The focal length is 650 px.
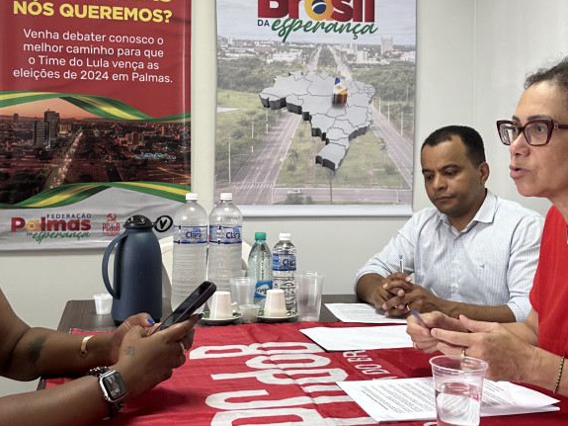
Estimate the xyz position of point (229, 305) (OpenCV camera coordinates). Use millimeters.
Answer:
(-161, 274, 1915)

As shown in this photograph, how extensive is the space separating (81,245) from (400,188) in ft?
5.52

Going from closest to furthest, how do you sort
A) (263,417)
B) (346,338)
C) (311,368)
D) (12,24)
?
1. (263,417)
2. (311,368)
3. (346,338)
4. (12,24)

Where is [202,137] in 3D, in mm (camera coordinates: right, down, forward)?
(-414, -384, 3287)

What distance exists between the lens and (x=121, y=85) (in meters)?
3.17

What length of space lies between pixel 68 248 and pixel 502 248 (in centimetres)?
201

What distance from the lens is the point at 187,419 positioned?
3.78 feet

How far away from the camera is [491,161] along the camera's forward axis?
341 cm

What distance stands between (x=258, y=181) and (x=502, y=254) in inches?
53.1

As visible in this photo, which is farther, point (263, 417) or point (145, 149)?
point (145, 149)

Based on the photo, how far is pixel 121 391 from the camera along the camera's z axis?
3.68ft

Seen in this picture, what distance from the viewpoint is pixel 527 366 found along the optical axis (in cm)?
123

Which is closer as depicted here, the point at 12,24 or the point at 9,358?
the point at 9,358

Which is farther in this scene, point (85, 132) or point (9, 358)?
point (85, 132)

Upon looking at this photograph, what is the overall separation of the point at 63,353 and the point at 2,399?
1.40 feet

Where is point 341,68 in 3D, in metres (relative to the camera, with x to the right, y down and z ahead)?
(0.30, -0.76, 3.40)

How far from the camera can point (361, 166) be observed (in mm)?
3445

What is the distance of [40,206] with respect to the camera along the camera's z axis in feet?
10.2

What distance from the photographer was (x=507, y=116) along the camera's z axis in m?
3.21

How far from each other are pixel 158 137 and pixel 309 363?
1.97 meters

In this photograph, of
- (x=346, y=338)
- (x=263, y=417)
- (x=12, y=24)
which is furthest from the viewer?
(x=12, y=24)

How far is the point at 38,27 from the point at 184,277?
1609 millimetres

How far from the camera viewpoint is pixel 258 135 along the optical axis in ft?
10.9
